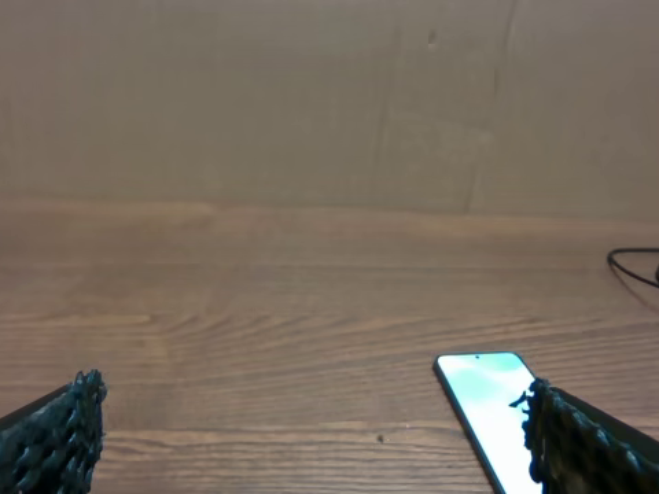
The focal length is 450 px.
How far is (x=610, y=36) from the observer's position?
58.3 centimetres

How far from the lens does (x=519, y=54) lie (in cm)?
57.9

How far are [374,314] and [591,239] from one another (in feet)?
1.27

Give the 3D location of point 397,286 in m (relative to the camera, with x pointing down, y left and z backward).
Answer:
(0.041, -0.071, -0.473)

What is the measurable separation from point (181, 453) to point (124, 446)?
37mm

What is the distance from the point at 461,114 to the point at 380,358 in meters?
0.39

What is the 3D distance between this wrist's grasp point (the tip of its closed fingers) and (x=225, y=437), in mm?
222

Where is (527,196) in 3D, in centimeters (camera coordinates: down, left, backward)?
(-7.6, -29.8, -67.7)

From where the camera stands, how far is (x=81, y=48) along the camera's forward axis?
1.673ft

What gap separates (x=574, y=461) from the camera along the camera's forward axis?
0.08m

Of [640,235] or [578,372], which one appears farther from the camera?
[640,235]

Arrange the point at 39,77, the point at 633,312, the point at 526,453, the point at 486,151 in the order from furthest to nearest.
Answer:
the point at 486,151, the point at 39,77, the point at 633,312, the point at 526,453

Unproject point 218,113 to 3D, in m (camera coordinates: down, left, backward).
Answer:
(-0.170, 0.141, -0.564)

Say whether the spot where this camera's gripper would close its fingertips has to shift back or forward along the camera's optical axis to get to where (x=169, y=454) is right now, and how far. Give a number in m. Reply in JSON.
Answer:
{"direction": "forward", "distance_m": 0.178}

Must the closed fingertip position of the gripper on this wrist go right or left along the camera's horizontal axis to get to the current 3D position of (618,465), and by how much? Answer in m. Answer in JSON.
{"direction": "right", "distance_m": 0.049}

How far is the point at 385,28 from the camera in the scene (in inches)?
21.42

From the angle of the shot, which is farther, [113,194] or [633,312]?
[113,194]

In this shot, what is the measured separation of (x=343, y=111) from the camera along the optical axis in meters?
0.58

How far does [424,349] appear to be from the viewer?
387 mm

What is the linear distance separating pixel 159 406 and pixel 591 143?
658 millimetres

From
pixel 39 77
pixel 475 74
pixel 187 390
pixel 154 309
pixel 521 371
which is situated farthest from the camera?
pixel 475 74

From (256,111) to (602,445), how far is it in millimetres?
554

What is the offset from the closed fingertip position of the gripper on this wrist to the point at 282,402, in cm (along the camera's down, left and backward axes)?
(7.8, 3.1, -22.3)

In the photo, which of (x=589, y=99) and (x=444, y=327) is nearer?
(x=444, y=327)

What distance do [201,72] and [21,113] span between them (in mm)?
226

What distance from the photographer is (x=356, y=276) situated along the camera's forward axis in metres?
0.48

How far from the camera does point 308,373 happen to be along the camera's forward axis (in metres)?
0.35
